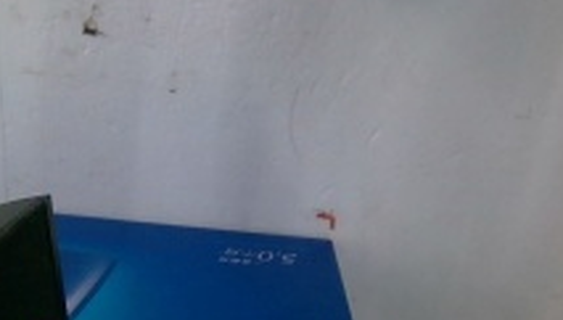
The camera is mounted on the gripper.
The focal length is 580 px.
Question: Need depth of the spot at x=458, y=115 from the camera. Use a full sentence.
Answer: The distance between the lens and the spot at x=458, y=115 is 0.260 metres.

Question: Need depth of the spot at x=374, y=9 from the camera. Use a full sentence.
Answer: The distance between the lens and the spot at x=374, y=9 is 0.249 metres.

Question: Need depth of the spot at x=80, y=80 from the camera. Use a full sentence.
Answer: The distance between the lens and the spot at x=80, y=80 is 0.252 metres.

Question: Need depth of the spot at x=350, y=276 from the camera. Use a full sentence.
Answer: The distance between the lens and the spot at x=350, y=276 is 0.276 metres.

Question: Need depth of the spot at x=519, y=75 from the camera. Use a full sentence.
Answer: The distance between the lens and the spot at x=519, y=75 is 0.257 metres.

